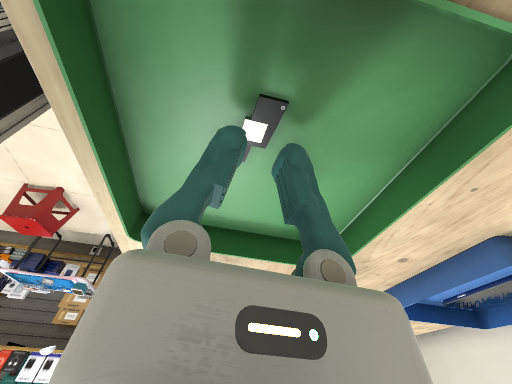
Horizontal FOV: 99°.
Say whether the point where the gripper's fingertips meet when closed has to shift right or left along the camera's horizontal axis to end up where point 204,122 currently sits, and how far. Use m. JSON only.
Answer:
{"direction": "left", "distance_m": 0.035}

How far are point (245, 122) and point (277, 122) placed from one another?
1.9 cm

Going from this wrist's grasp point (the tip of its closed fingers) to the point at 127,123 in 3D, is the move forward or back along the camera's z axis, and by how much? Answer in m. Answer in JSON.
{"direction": "forward", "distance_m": 0.020}

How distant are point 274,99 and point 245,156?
45 mm

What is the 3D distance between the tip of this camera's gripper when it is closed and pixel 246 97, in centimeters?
3.3

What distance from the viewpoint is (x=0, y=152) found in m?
1.359

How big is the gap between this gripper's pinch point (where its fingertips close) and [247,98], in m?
0.033

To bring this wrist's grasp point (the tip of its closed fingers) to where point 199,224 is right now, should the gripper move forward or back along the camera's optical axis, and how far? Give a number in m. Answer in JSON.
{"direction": "back", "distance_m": 0.045}

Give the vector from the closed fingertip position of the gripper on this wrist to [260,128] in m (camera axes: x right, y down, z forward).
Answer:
(0.000, -0.017, 0.013)

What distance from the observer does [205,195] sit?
83 mm

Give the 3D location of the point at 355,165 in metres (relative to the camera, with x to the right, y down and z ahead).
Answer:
(0.071, -0.019, 0.158)

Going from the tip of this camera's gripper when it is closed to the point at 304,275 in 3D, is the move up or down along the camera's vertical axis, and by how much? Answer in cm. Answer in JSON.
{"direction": "down", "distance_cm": 5.0}

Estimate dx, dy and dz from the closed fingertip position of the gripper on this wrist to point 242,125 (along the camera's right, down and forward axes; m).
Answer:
(-0.011, -0.020, 0.017)

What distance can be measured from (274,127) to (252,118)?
0.015m

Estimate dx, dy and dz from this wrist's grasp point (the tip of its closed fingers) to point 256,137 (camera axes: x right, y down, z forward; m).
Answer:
(-0.002, -0.013, 0.018)

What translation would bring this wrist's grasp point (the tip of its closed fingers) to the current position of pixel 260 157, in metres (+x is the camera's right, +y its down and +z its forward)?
(0.001, -0.003, 0.035)

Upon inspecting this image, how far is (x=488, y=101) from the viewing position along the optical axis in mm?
111

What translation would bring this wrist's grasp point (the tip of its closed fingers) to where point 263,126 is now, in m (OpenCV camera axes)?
(0.002, -0.018, 0.012)

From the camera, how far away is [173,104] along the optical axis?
130mm

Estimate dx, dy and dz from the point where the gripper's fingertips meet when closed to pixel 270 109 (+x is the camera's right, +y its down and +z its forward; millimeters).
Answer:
(6, -25, 5)
